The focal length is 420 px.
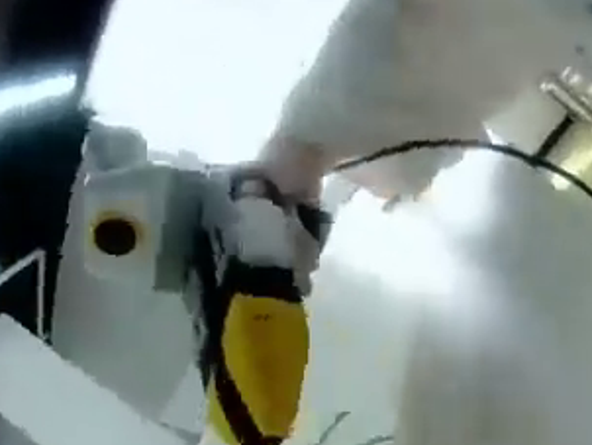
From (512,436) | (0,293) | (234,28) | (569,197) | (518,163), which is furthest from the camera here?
(0,293)

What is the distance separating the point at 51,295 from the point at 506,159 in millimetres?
3329

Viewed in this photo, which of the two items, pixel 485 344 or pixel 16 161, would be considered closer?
pixel 485 344

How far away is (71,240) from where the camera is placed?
2647 millimetres

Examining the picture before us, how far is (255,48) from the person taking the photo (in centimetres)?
195.1

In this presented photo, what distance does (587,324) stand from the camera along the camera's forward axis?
0.471ft

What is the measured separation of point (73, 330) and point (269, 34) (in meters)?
2.613

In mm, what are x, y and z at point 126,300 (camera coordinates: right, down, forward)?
(-1214, 521, 2751)

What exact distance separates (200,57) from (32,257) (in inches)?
77.65

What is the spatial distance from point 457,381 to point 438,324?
68mm

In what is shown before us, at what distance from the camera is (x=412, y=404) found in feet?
0.800

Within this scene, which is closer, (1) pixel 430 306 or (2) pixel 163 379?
(1) pixel 430 306

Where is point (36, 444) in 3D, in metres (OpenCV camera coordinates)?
(-1.641, 1.283, 1.929)

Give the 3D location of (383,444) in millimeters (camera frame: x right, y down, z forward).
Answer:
(63, 146, 247)

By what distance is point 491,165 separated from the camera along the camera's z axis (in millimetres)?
329

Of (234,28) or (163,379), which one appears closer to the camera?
(234,28)

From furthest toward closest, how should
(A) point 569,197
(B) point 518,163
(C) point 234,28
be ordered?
(C) point 234,28 > (B) point 518,163 > (A) point 569,197

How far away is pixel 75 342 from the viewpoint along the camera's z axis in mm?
2932

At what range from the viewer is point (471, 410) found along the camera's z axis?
7.29 inches

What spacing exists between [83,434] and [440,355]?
2.692 metres

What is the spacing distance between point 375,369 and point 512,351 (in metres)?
0.173

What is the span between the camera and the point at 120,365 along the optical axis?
294.0cm

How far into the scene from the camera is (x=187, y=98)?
2073mm
